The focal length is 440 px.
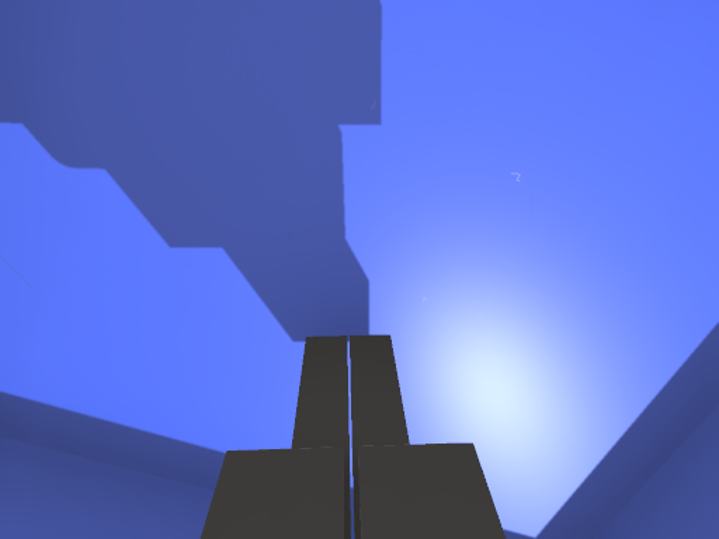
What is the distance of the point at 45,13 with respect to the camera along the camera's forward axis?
0.321ft

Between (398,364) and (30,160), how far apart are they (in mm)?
116

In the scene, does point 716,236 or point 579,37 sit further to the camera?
point 716,236

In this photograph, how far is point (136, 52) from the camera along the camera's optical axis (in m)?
0.101

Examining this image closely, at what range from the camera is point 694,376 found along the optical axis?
14.3 centimetres

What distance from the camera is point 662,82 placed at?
0.348 feet

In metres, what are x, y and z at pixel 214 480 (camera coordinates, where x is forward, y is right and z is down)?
(0.158, -0.053, 0.077)

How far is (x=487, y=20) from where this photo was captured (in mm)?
100

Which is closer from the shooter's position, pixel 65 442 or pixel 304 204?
pixel 304 204

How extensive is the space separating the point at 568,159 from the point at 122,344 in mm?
139

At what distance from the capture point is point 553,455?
0.156m

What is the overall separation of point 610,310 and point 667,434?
0.195ft

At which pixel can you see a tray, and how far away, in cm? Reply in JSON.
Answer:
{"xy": [360, 216], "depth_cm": 11.9}

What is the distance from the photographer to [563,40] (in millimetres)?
102

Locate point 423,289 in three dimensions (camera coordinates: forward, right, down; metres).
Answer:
(0.128, 0.019, 0.006)

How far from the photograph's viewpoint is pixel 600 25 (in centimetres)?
10.1

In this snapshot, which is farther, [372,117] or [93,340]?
[93,340]

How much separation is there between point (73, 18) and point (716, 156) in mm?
161
